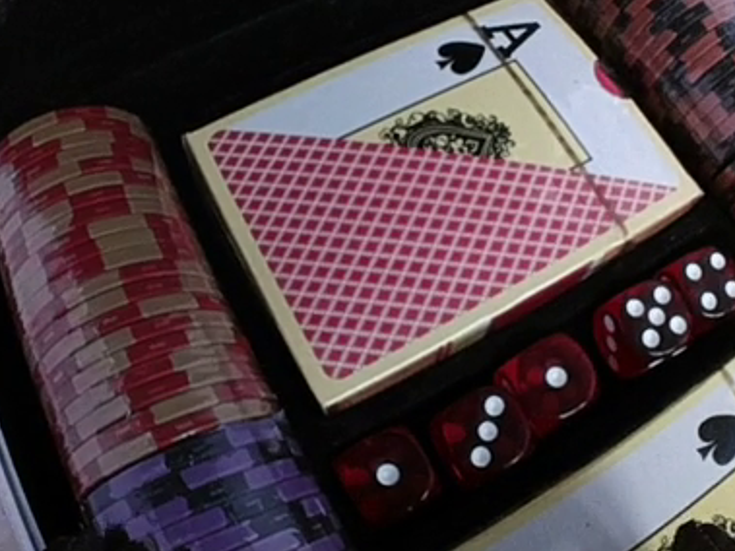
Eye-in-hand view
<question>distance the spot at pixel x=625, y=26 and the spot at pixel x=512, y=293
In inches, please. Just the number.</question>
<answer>2.7</answer>
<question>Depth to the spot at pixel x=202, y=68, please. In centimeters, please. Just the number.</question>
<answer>13.3</answer>
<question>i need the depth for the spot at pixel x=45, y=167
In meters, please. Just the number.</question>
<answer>0.114</answer>
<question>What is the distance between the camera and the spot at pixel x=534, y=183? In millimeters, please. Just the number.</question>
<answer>132</answer>
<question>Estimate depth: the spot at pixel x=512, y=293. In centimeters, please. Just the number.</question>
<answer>12.5</answer>
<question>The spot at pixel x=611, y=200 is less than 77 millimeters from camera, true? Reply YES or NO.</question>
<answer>NO</answer>
